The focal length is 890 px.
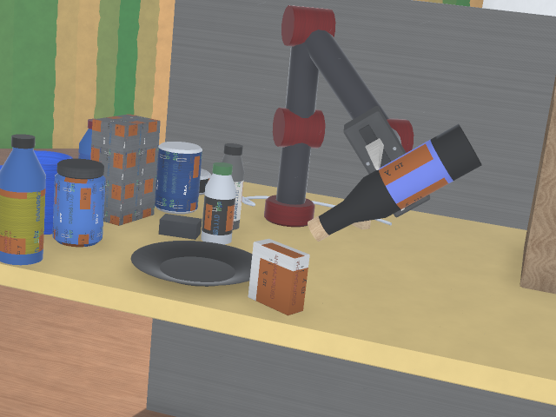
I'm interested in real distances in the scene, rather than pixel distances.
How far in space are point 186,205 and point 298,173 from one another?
19.5 centimetres

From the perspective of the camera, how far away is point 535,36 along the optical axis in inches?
65.69

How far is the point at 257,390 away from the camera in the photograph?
200.5 cm

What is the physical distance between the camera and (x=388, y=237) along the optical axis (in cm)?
148.8

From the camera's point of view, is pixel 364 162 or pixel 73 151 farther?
pixel 73 151

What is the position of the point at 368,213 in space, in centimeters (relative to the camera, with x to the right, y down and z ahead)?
(11.6, 0.6, 113.5)

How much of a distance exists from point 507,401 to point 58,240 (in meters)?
1.038

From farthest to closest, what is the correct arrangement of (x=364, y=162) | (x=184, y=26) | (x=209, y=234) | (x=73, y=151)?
(x=73, y=151), (x=184, y=26), (x=209, y=234), (x=364, y=162)

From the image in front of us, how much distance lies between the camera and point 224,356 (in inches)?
79.09

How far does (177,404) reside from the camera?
207.2 cm

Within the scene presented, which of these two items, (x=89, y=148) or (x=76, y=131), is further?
(x=76, y=131)

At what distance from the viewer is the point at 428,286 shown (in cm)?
127.2

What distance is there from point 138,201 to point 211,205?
14.9 centimetres

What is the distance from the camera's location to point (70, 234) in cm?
126.7

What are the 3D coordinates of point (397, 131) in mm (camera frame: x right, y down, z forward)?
(184, -119, 1372)

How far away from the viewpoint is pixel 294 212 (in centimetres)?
147.8

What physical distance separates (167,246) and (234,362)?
78.1 cm
